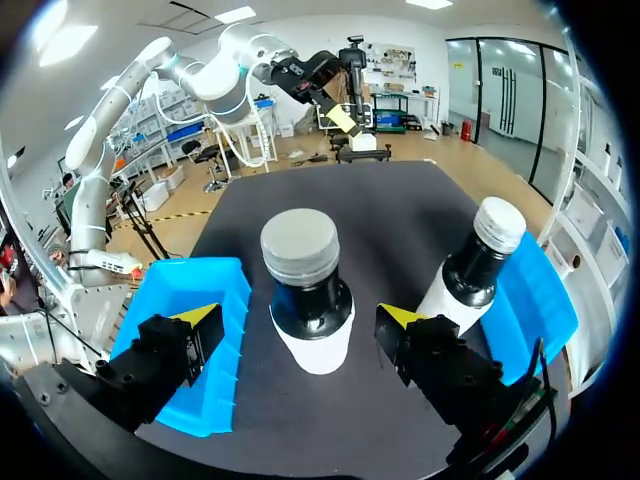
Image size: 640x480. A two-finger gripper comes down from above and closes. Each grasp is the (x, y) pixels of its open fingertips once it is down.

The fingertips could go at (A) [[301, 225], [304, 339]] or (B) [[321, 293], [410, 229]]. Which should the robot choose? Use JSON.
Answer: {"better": "A", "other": "finger_hits_object"}

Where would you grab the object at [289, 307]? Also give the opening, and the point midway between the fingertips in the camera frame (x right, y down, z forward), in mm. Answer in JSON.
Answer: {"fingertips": [[247, 273], [366, 282]], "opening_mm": 70, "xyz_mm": [-3, 25, 117]}

